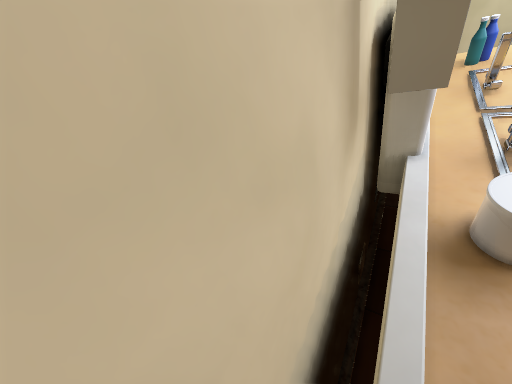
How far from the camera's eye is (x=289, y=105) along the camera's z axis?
213mm

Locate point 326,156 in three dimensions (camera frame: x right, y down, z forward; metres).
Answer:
(0.118, -0.059, 0.346)

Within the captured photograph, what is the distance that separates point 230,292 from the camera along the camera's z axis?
0.173 m

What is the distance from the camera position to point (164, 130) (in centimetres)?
10.6

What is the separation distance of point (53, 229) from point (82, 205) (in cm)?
1.2

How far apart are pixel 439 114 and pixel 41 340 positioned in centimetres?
149.0

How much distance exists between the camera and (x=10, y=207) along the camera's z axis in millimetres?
67

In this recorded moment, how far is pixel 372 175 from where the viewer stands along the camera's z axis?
104.9 centimetres

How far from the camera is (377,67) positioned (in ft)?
2.247

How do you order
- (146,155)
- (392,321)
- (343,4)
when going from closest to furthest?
1. (146,155)
2. (343,4)
3. (392,321)

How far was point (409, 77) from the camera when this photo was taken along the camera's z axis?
419mm

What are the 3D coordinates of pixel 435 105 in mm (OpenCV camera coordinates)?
(985, -475, 1134)

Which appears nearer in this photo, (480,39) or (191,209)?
(191,209)

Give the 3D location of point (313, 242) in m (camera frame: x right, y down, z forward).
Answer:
(0.098, 0.086, 0.352)

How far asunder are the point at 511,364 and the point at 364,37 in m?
0.720

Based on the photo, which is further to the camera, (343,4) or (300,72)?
(343,4)

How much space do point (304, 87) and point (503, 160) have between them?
95.1 cm

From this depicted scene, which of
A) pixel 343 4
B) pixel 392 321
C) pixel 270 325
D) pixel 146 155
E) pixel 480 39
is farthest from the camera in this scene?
pixel 480 39

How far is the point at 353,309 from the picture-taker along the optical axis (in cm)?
120.6

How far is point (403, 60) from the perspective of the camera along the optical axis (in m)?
0.407

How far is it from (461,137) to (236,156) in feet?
3.872

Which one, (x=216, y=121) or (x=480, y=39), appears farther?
(x=480, y=39)

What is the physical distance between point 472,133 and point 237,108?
1.215m
